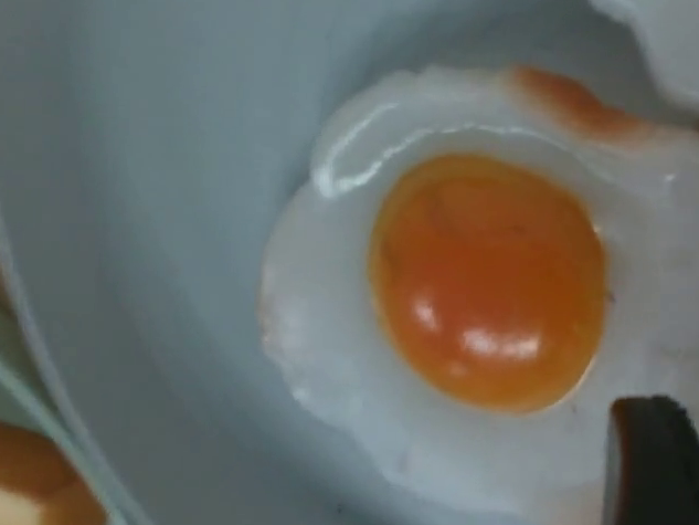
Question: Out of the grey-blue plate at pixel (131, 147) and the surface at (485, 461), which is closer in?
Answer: the surface at (485, 461)

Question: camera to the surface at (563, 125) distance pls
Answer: 12.9cm

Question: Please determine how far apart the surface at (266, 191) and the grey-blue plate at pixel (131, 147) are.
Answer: 2.7cm

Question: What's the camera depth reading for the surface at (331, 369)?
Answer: 15.2cm

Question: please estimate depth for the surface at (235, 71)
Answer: 15.7cm

